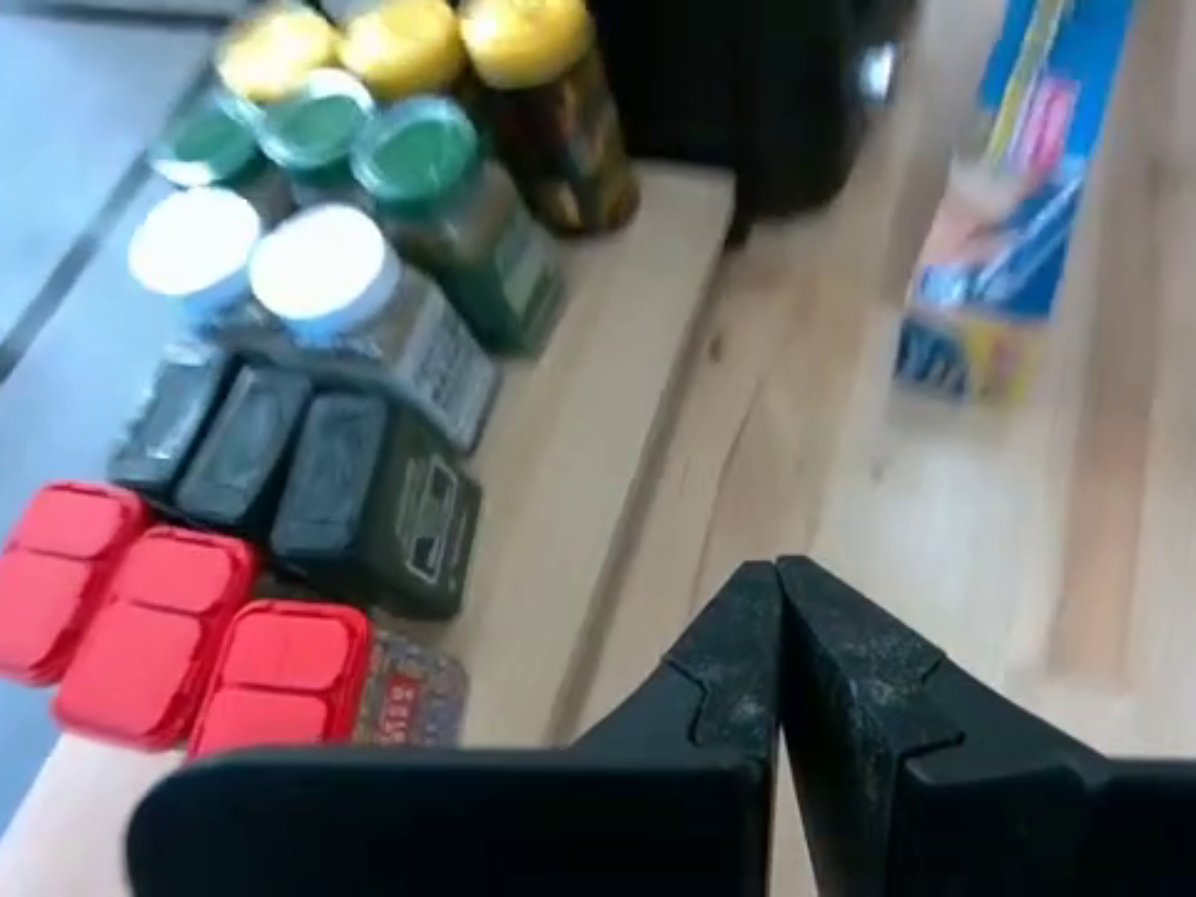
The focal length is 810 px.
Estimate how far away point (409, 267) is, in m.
0.280
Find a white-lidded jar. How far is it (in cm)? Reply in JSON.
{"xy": [377, 327], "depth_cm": 27.1}
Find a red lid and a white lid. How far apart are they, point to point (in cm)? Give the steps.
Red lid: at (295, 651), depth ≈ 22.8 cm
White lid: at (322, 272), depth ≈ 25.8 cm
Gap in the image plane ≈ 11.5 cm
Depth gap = 25.8 − 22.8 = 3.0 cm
Total distance = √(gap in the image plane² + depth gap²) = √(11.5² + 3.0²) = 11.9 cm
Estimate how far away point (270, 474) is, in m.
0.256
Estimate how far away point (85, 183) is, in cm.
184.7
